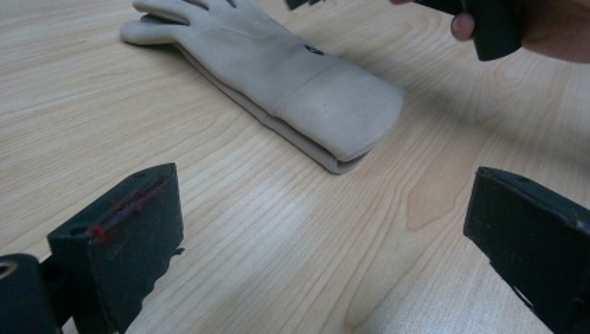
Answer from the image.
Query: distance camera point (278, 189)
Result: about 15.8 cm
Query: Less than 70 cm from the camera: is that where point (323, 34) is? (yes/no)
Result: yes
Query: Quick check: how far is point (278, 189) from point (144, 241)?
Result: about 9.4 cm
Query: Which sits in front relative to the camera, point (466, 231) or point (107, 103)?
Result: point (466, 231)
Query: Estimate depth: point (144, 241).
Result: about 6.8 cm
